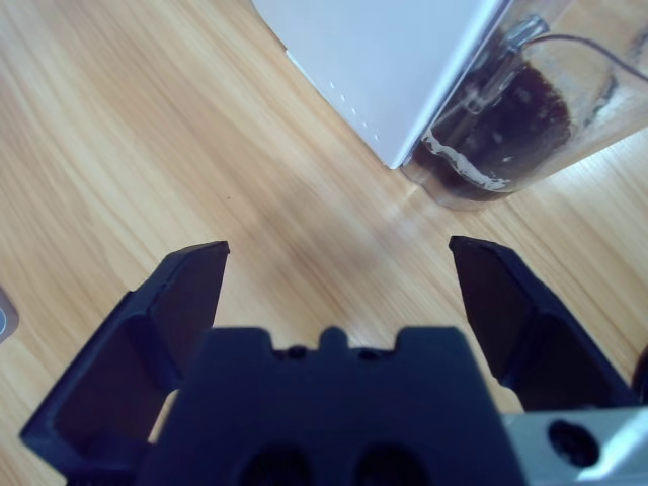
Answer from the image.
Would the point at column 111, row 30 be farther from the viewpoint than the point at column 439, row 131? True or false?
True.
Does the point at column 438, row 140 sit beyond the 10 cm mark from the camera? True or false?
True.
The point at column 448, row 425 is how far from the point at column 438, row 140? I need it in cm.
16.0 cm.
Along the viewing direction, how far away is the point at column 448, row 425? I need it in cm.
4.2 cm.
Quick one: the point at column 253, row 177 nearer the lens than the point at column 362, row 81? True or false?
False.
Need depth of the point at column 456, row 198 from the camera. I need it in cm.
20.5 cm.
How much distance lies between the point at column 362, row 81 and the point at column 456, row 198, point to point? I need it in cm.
9.6 cm.
